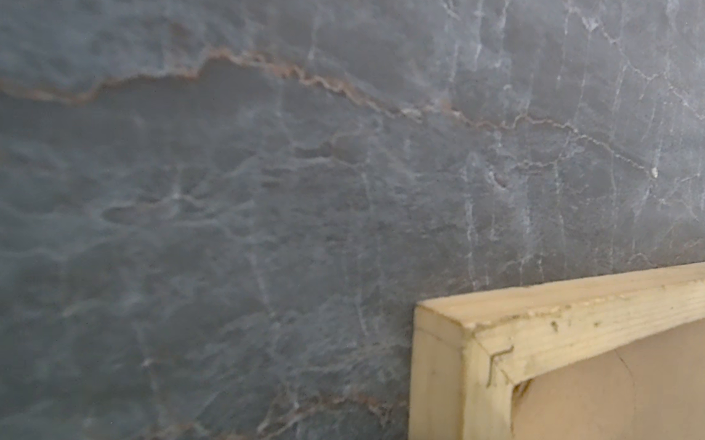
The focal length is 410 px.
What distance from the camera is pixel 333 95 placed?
8.6 centimetres

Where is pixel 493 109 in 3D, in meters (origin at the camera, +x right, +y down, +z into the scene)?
(0.036, -0.026, 0.101)

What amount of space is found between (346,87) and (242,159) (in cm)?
2.4

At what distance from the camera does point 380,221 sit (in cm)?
9.1

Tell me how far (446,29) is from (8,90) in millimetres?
75

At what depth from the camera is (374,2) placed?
8.7cm

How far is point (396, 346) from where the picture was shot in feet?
0.311

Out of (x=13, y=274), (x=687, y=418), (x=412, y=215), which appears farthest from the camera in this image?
(x=687, y=418)

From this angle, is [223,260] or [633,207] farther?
[633,207]

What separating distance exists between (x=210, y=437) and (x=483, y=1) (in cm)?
10.4

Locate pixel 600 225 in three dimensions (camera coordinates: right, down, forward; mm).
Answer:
(82, 1, 121)

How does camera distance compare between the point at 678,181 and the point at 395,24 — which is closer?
the point at 395,24

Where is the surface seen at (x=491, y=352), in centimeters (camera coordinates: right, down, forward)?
(2.9, 2.6, 8.1)

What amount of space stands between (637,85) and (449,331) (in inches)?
4.35

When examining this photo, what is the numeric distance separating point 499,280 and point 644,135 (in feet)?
0.269

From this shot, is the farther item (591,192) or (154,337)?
(591,192)

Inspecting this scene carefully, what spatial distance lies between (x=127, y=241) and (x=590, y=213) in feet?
0.385

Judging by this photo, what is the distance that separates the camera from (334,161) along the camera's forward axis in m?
0.086

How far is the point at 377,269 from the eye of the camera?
0.300 ft

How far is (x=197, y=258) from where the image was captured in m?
0.079

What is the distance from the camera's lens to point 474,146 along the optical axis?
0.326 feet

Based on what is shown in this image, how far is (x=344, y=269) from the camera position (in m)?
0.089

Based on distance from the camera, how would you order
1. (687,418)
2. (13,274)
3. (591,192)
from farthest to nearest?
(687,418) → (591,192) → (13,274)
